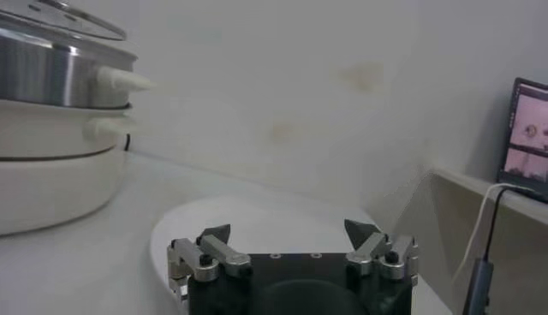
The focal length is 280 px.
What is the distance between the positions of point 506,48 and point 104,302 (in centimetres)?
93.3

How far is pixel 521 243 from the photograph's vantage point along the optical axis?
744 mm

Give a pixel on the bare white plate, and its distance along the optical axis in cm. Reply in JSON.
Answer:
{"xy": [257, 214], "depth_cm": 50.0}

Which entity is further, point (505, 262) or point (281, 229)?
point (505, 262)

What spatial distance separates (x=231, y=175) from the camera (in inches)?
28.14

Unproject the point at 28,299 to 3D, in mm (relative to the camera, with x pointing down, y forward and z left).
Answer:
(117, 241, 213)

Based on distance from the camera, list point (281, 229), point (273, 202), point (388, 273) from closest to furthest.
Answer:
point (388, 273)
point (281, 229)
point (273, 202)

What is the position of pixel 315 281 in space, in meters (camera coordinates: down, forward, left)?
(0.060, 0.141, -0.020)

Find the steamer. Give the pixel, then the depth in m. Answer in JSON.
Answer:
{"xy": [51, 68], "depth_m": 0.279}

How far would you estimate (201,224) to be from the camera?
414mm

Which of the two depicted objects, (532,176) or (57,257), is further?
(532,176)

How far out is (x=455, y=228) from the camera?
76.6 centimetres

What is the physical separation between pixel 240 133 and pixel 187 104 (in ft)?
0.47

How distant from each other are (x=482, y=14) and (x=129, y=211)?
865 millimetres

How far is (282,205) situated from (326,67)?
0.34 m

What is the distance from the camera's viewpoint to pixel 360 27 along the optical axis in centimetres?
66.1

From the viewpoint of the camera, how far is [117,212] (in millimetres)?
413

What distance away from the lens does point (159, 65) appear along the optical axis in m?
0.66

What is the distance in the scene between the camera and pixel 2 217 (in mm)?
290
